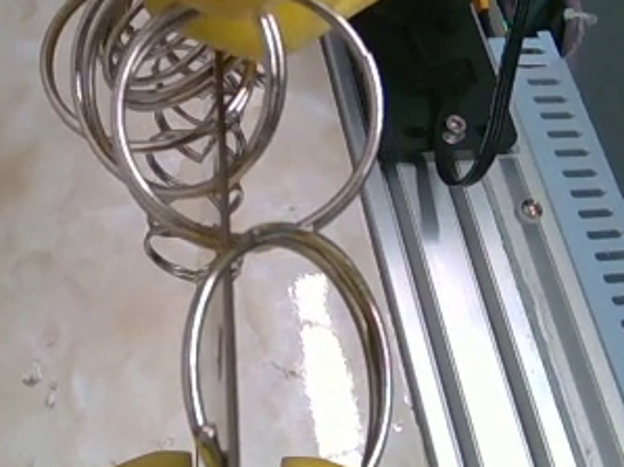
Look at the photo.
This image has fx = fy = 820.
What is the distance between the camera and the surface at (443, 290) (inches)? The camera is 14.1 inches from the surface at (443, 290).
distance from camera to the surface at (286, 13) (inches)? Roughly 3.0 inches.
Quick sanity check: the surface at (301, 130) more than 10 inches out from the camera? Yes
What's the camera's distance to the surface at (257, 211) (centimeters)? About 35.2 centimeters from the camera.
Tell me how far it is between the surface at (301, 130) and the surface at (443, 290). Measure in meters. Roughly 0.096 meters.
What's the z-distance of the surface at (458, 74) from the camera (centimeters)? I'd estimate 39.1 centimeters.
